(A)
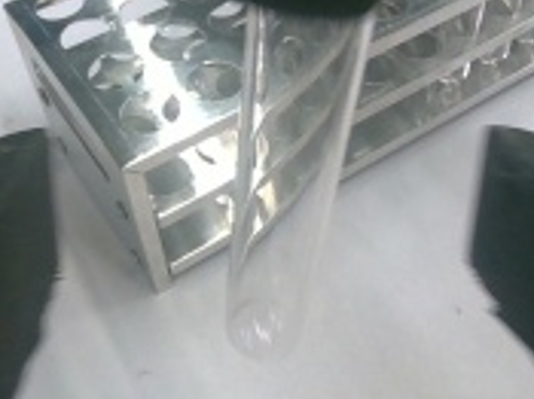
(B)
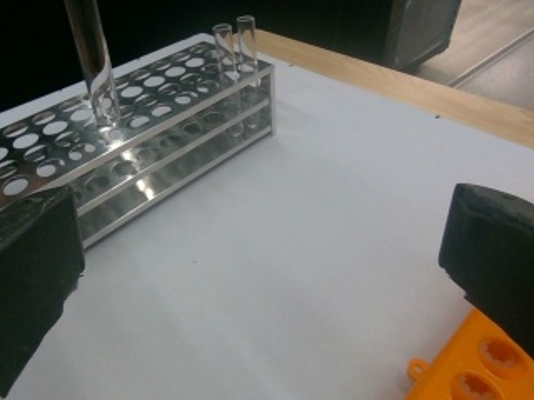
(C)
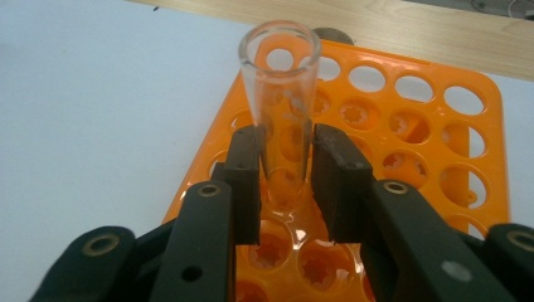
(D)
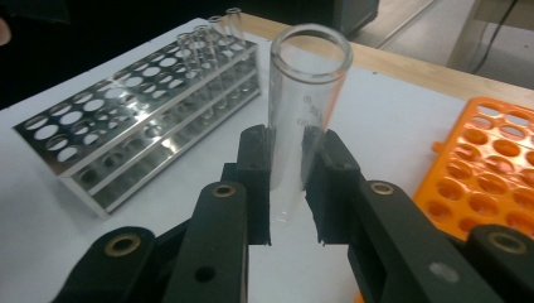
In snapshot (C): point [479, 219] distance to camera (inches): 4.0
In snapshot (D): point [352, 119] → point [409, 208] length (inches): 11.0
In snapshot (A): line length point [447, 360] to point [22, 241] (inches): 7.1
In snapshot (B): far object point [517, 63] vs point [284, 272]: point [517, 63]
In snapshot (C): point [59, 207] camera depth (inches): 6.3
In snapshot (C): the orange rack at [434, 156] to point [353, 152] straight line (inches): 2.2
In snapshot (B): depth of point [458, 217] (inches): 3.2
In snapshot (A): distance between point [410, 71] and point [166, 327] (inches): 5.2
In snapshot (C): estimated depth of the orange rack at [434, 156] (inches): 4.5
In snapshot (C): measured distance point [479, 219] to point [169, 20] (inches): 10.0
